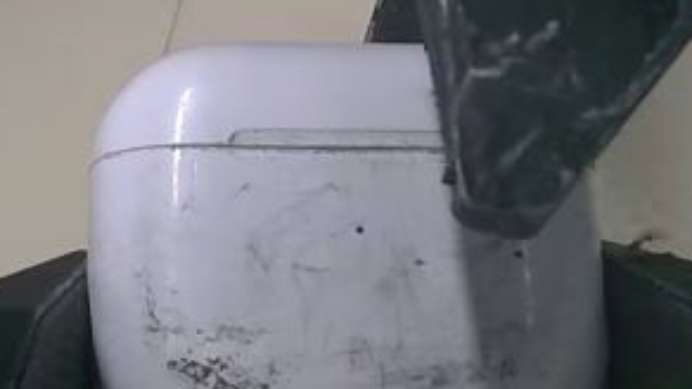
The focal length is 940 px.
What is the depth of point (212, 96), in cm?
8.8
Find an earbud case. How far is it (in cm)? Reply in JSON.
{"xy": [344, 262], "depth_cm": 8.3}
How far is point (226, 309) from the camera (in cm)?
8.2
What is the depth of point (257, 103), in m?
0.088
